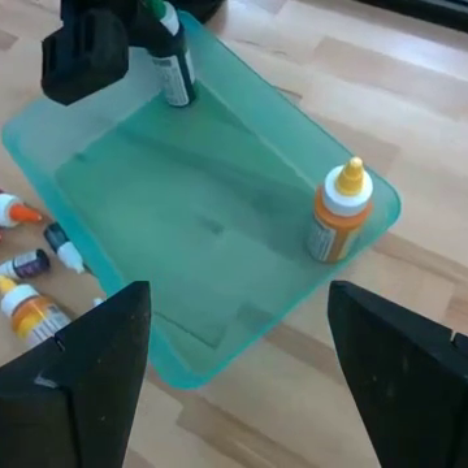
distance from fingertips to the green tray @ (224, 222)? Measure in millimetres.

240

I need to line up with the orange bottle @ (338, 212). How far sideways? Measure in millimetres. Positive means right.

65

how far do the fingers have to go forward to get to the orange bottle @ (338, 212)
Measure in millimetres.

141

